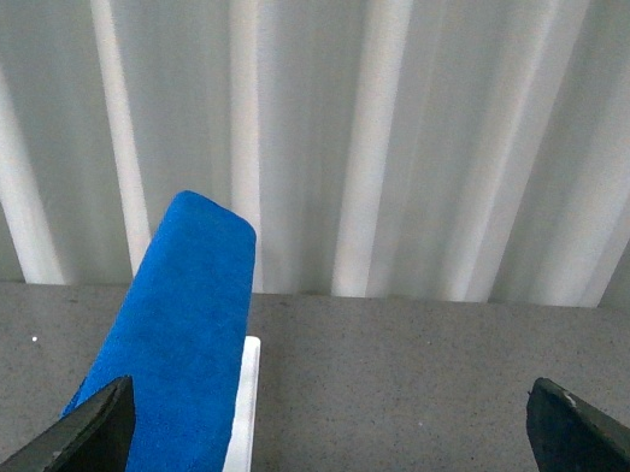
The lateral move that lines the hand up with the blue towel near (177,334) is 79 millimeters left.
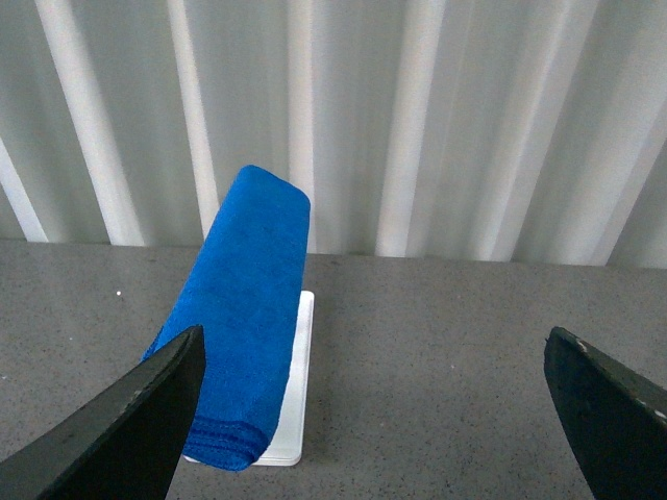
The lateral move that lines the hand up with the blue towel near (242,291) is 72 millimeters left.
